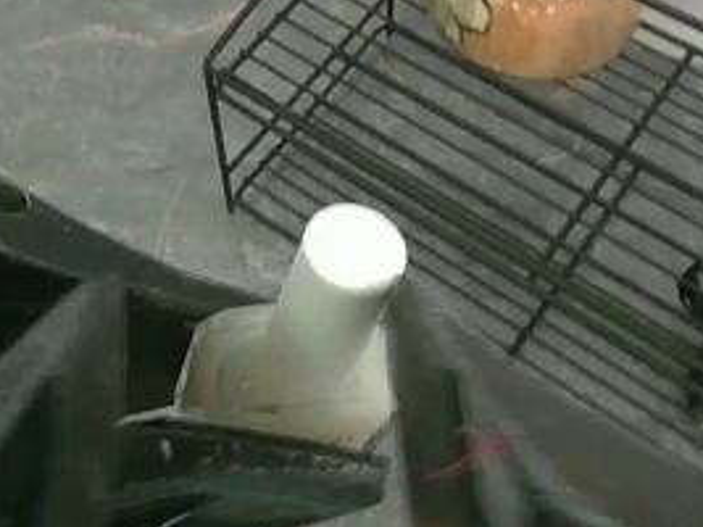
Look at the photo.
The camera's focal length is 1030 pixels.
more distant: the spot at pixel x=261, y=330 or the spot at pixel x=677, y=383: The spot at pixel x=677, y=383
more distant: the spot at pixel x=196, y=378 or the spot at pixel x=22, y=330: The spot at pixel x=196, y=378
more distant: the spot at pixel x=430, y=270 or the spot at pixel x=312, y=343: The spot at pixel x=430, y=270
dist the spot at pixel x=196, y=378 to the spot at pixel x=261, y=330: 16 mm
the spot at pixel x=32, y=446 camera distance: 112 mm
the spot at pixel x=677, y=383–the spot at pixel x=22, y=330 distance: 596 mm
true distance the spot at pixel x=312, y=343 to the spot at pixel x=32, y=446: 58 mm
